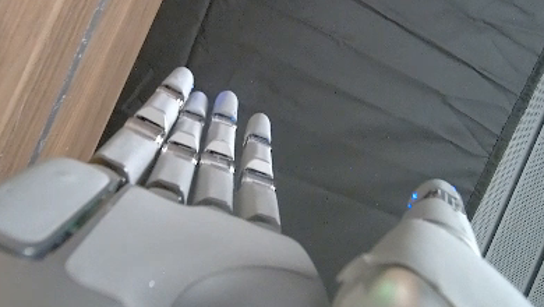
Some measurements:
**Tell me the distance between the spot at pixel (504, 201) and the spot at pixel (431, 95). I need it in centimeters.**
98.5 centimetres

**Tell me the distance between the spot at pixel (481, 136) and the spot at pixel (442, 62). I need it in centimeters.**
19.9 centimetres

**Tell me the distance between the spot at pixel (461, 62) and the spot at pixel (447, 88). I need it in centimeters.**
6.3 centimetres

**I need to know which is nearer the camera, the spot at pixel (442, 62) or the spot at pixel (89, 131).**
The spot at pixel (89, 131)

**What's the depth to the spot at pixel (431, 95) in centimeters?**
74.7 centimetres

